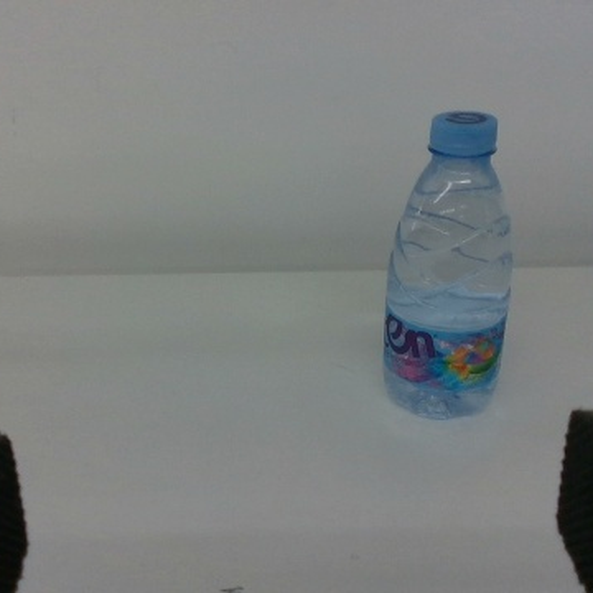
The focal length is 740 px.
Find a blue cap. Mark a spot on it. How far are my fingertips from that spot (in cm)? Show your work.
Where the fingertips would meet: pixel (299, 501), depth: about 11.9 cm
Blue cap: pixel (460, 129), depth: about 35.6 cm
Forward = object depth - fingertip depth = 35.6 - 11.9 = 23.7 cm
Right of the fingertips: about 9.2 cm
Down from the fingertips: about -11.4 cm
Total distance = sqrt(forward^2 + right^2 + down^2) = sqrt(23.7^2 + 9.2^2 + (-11.4)^2) = 27.9 cm
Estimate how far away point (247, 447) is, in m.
0.41
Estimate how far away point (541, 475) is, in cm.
38.6
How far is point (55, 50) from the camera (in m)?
0.58
